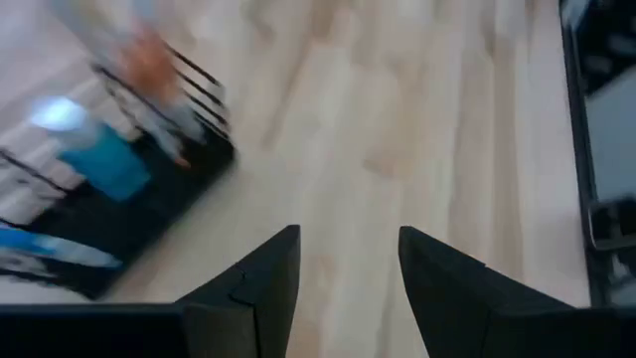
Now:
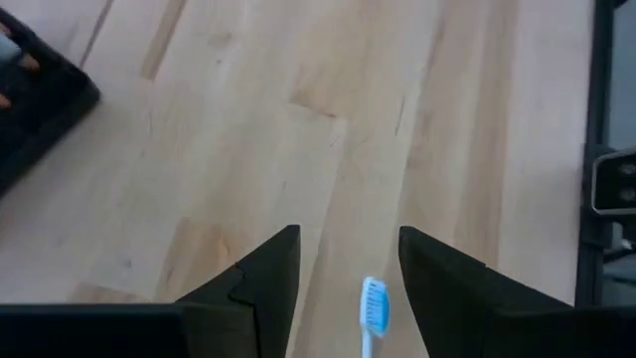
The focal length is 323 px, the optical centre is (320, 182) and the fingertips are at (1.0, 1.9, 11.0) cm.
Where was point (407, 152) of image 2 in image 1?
[448, 203]
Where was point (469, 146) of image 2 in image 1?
[493, 199]
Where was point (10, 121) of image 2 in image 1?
[187, 178]
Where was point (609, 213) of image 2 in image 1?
[605, 246]
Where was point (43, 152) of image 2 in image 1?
[192, 204]
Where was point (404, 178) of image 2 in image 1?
[448, 222]
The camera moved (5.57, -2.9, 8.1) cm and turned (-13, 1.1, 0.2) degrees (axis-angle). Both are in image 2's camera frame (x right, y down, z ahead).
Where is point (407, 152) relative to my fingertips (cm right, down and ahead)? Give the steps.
Same point in image 1: (448, 203)
Lens distortion: small
Without the rotation = (448, 203) rotated by (13, -1.1, -0.2) degrees = (442, 129)
Parallax in x = 442 − 407 = 35 px
Pixels from centre = 442 − 320 = 122 px
Depth = (focal length × move right − pixels from centre × move ahead) / parallax = (323 × 5.57 − 122 × 8.1) / 35 = (1799.11 − 988.2) / 35 = 810.91 / 35 = 23.2 cm
Right of the camera = (x − centre x) × depth / focal length = (407 − 320) × 23.2 / 323 = 6.2 cm
Down from the camera = (y − centre y) × depth / focal length = (152 − 182) × 23.2 / 323 = -2.2 cm
Offset = (right, down, depth) − fingertips = (6.2, -2.2, 23.2) − (1.0, 1.9, 11.0) = (5.2, -4.1, 12.2) cm
If I closed now, would that point be between the fingertips? no
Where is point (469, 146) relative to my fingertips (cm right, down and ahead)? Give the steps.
Same point in image 1: (493, 199)
Lens distortion: small
Without the rotation = (493, 199) rotated by (13, -1.1, -0.2) degrees = (487, 125)
Parallax in y = 125 − 146 = -21 px
Pixels from centre = 125 − 182 = -57 px
Depth = (focal length × move down − pixels from centre × move ahead) / parallax = (323 × (-2.9) − (-57) × 8.1) / (-21) = (-936.7 − (-461.7)) / (-21) = -475 / (-21) = 22.6 cm
Right of the camera = (x − centre x) × depth / focal length = (469 − 320) × 22.6 / 323 = 10.4 cm
Down from the camera = (y − centre y) × depth / focal length = (146 − 182) × 22.6 / 323 = -2.5 cm
Offset = (right, down, depth) − fingertips = (10.4, -2.5, 22.6) − (1.0, 1.9, 11.0) = (9.4, -4.4, 11.6) cm
If I closed now, would that point be between the fingertips? no
